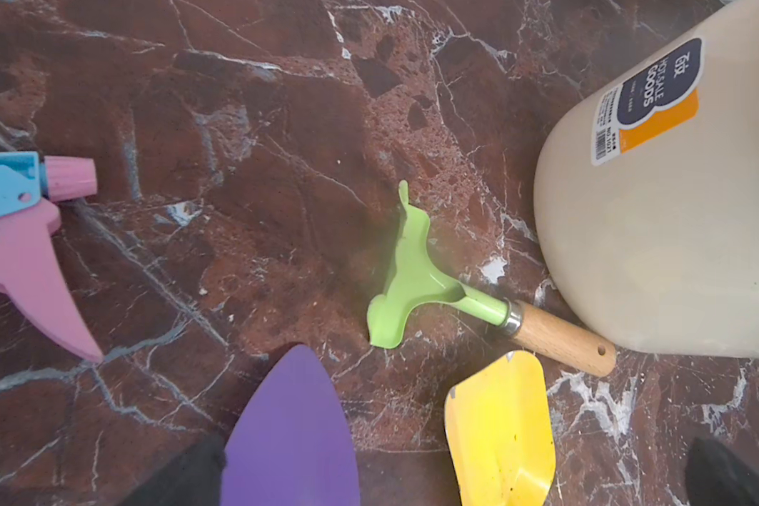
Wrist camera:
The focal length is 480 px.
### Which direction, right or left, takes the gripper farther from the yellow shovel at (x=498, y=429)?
left

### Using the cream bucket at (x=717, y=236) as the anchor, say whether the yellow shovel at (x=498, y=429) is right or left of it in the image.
left

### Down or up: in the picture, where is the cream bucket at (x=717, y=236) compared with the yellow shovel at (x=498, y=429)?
up

